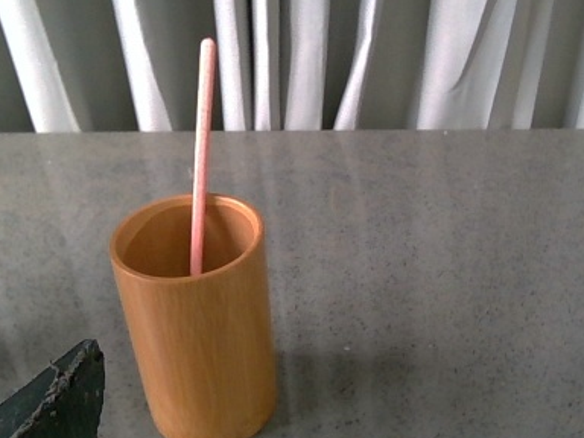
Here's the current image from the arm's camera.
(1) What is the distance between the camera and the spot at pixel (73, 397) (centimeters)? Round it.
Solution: 9
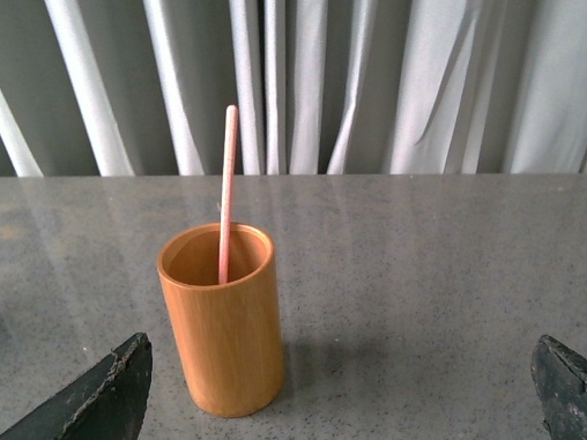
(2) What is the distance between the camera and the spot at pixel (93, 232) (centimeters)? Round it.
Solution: 59
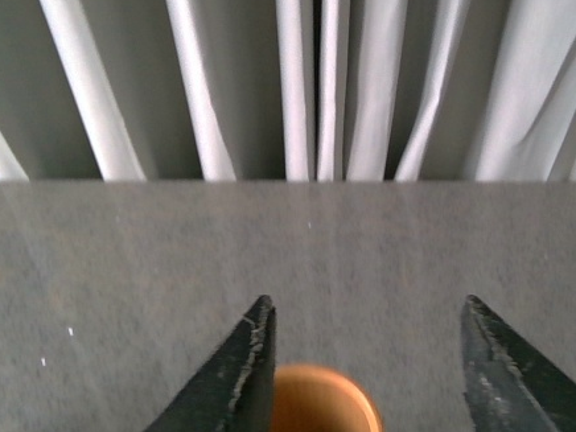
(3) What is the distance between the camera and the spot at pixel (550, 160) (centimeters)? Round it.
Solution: 57
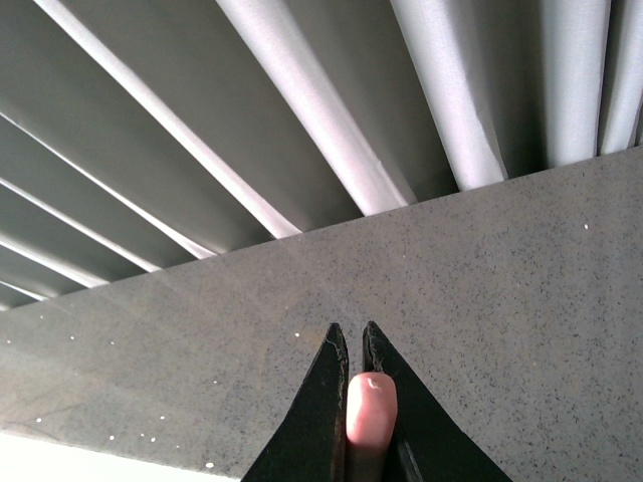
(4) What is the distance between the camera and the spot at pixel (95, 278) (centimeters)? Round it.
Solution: 71
